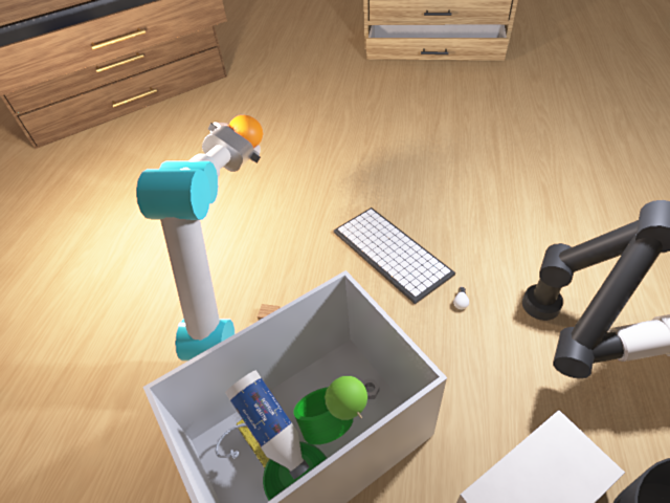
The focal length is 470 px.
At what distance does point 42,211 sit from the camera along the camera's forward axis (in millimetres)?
1357

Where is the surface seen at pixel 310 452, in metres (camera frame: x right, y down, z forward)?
(-0.042, 0.345, 0.802)

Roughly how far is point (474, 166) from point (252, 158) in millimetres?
661

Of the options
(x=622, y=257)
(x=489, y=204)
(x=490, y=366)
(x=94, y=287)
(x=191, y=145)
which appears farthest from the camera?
(x=191, y=145)

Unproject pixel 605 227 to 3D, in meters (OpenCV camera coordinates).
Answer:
(0.674, -0.059, 1.161)

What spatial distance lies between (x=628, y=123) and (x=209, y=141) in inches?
50.05

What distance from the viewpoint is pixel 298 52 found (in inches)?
75.98

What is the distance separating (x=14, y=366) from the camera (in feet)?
3.314

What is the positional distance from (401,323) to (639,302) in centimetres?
51.6

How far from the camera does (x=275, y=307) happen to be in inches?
41.12

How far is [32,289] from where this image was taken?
1155 millimetres

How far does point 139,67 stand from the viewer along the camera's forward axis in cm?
161.2

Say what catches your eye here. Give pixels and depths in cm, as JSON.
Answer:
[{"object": "keyboard", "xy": [395, 255], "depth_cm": 112.6}, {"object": "bottle", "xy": [267, 422], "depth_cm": 72.9}]

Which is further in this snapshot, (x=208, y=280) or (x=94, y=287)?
(x=94, y=287)

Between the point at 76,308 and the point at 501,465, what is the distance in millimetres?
972

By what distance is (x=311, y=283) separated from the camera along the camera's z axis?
1107 mm

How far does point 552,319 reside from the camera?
0.990 meters
